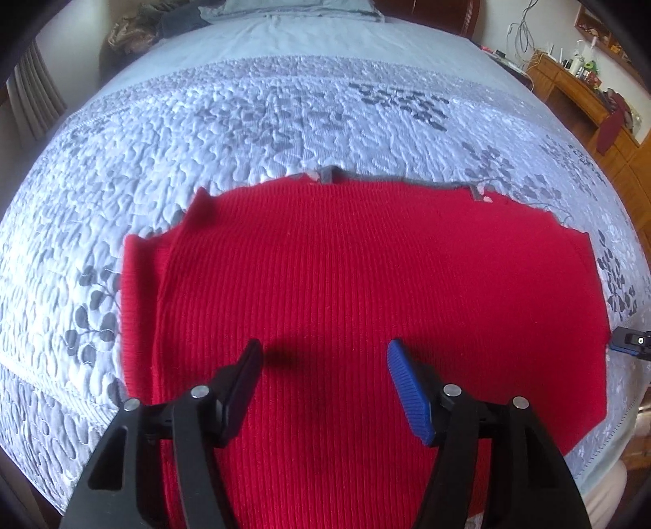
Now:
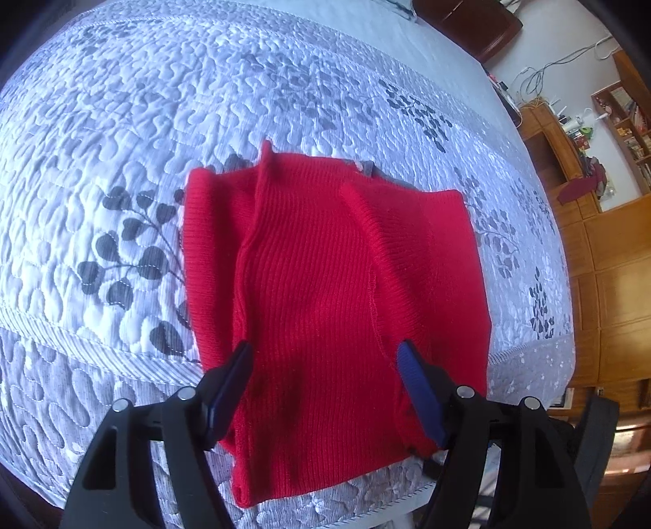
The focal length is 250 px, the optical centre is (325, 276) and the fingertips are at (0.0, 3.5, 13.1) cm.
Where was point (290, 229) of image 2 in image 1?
[205, 271]
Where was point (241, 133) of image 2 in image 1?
[186, 188]
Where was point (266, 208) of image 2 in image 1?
[176, 259]
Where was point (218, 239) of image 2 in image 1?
[142, 298]
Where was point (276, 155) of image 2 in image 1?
[213, 198]
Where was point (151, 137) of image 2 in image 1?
[115, 216]
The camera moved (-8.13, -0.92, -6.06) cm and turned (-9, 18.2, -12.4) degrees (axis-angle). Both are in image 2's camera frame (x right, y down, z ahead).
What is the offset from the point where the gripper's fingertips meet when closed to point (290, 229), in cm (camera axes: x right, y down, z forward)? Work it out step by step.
Match in image 1: (205, 271)
Lens distortion: small
Without the rotation = (205, 271) rotated by (9, -18.2, 12.4) degrees = (90, 181)
Disparity in x = 90 - 290 = -200 px
Pixels from centre = 90 - 325 = -235 px
Depth = (focal length * move right - pixels from centre * move ahead) / disparity = (250 * (-8.13) - (-235) * (-6.06)) / (-200) = (-2032.5 - 1424.1) / (-200) = -3456.6 / (-200) = 17.3 cm
Right of the camera = (x - centre x) * depth / focal length = (290 - 325) * 17.3 / 250 = -2.4 cm
Down from the camera = (y - centre y) * depth / focal length = (229 - 276) * 17.3 / 250 = -3.3 cm
Offset = (right, down, depth) - fingertips = (-2.4, -3.3, 17.3) - (0.0, 3.5, 13.1) = (-2.4, -6.8, 4.2) cm
Between the fingers? no
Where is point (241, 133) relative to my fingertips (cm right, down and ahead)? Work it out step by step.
Match in image 1: (186, 188)
Lens distortion: too large to triangulate
Estimated depth ~ 19.6 cm
Right of the camera ~ -7.8 cm
Down from the camera ~ -13.3 cm
Offset = (right, down, depth) - fingertips = (-7.8, -13.3, 19.6) - (0.0, 3.5, 13.1) = (-7.8, -16.8, 6.5) cm
Between the fingers? no
